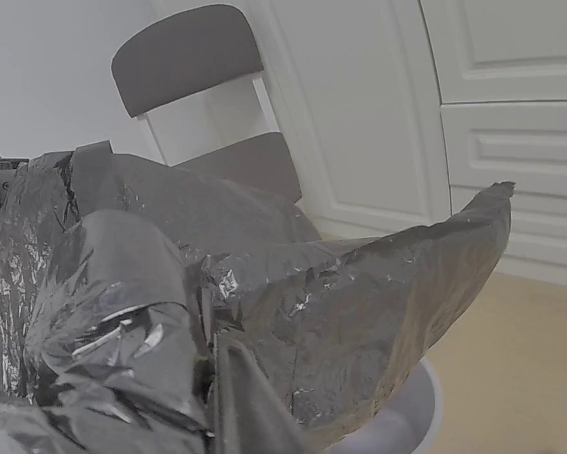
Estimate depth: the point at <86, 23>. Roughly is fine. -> 82 centimetres
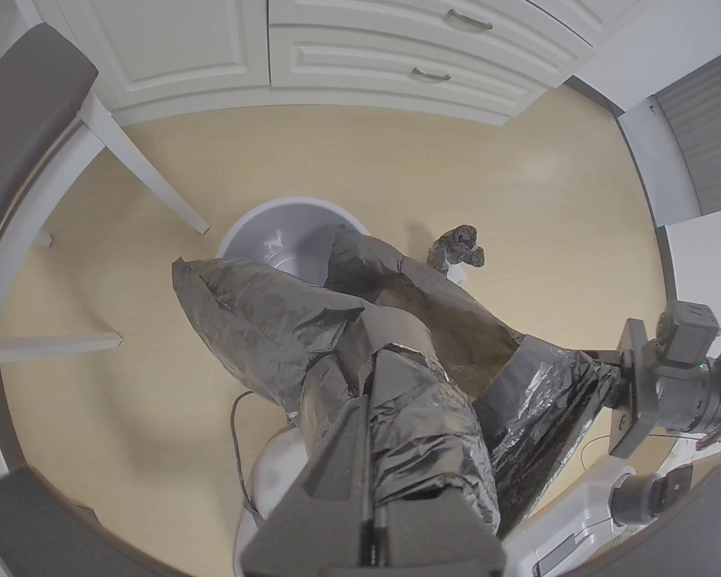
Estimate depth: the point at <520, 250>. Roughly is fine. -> 72 centimetres
